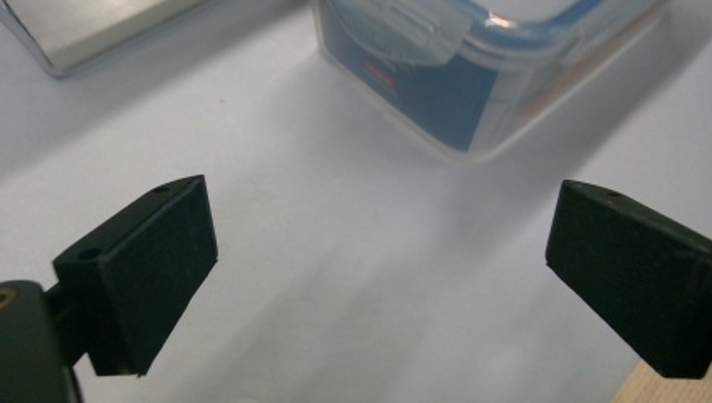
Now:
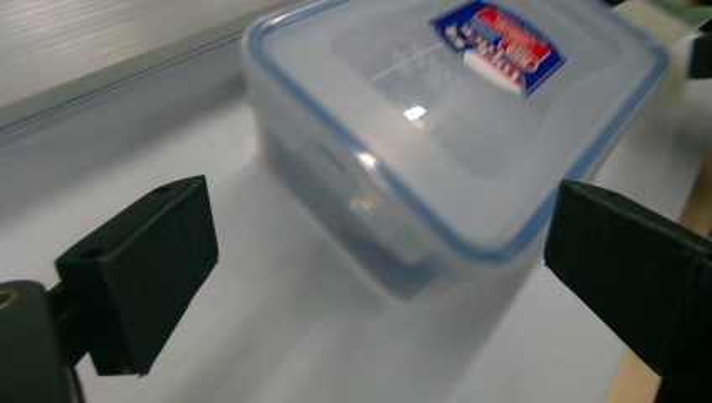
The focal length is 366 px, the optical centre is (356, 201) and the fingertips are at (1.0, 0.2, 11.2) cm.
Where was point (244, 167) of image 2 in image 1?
[307, 58]
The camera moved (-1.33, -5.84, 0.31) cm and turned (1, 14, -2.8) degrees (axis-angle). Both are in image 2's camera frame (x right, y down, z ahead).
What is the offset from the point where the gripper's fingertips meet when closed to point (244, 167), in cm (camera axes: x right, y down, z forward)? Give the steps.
In image 1: (307, 58)
Lens distortion: small
Without the rotation = (307, 58) rotated by (-1, -14, 2.8) degrees = (219, 52)
Disparity in y = 52 - 167 = -115 px
Pixels from centre = 52 - 201 = -149 px
Depth = (focal length * move down - pixels from centre * move ahead) / disparity = (366 * (-5.84) - (-149) * 0.31) / (-115) = (-2137.44 - (-46.19)) / (-115) = -2091.25 / (-115) = 18.2 cm
Right of the camera = (x - centre x) * depth / focal length = (244 - 356) * 18.2 / 366 = -5.6 cm
Down from the camera = (y - centre y) * depth / focal length = (167 - 201) * 18.2 / 366 = -1.7 cm
From the fingertips = (right, down, depth) - fingertips = (-5.6, -1.7, 18.2) - (1.0, 0.2, 11.2) = (-6.6, -1.9, 7.0) cm
If I closed now, would that point be between the fingertips? no
